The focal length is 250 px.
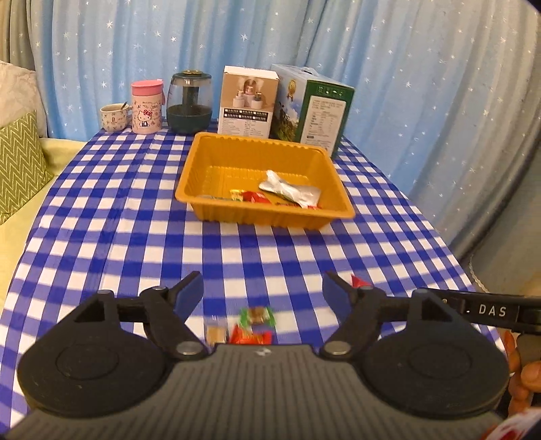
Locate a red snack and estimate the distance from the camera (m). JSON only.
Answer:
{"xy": [250, 337], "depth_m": 0.249}

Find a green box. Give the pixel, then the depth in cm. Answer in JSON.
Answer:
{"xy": [316, 108], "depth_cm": 51.8}

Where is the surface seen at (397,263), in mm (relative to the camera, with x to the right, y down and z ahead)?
(231, 86, 388)

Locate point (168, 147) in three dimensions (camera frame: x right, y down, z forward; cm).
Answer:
(-22.8, -16.0, 56.1)

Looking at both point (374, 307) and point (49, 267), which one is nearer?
point (374, 307)

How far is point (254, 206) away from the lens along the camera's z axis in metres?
0.346

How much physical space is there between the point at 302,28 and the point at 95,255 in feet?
2.735

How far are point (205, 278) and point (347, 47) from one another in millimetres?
769

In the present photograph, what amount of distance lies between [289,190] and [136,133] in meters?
0.449

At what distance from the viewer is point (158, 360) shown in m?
0.052

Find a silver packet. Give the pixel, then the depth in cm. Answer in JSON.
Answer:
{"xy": [291, 190], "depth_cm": 45.4}

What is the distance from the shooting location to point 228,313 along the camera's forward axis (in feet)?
0.932

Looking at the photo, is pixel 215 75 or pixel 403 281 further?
pixel 215 75

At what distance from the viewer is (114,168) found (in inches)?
17.96

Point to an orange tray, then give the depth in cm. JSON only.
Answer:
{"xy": [210, 152], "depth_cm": 48.9}

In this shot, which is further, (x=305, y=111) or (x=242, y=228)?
(x=305, y=111)

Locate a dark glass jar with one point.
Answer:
(189, 102)

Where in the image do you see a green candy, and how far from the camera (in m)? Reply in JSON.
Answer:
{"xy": [257, 315], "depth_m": 0.273}

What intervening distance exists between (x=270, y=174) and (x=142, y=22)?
0.788m

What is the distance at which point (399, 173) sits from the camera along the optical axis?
0.995 m

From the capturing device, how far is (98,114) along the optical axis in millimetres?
881

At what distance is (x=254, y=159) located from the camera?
50.8cm

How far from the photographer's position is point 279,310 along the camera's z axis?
0.298 m
